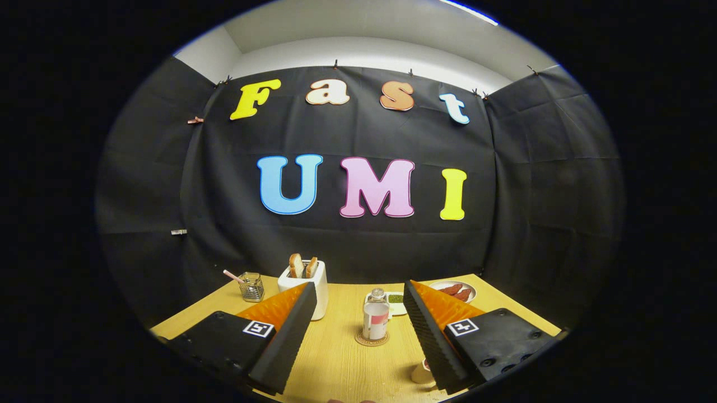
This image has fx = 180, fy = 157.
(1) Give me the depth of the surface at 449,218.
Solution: Approximately 0.885 meters.
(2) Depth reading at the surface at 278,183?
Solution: Looks like 0.765 meters.
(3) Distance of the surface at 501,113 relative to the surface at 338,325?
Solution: Roughly 1.590 meters.
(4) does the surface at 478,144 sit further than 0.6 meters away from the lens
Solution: yes
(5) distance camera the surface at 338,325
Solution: Roughly 0.409 meters.
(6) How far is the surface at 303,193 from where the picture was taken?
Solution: Somewhere near 0.783 meters.
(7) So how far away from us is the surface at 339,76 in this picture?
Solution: Its depth is about 0.782 meters.
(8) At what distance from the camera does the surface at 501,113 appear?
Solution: Estimated at 0.838 meters.
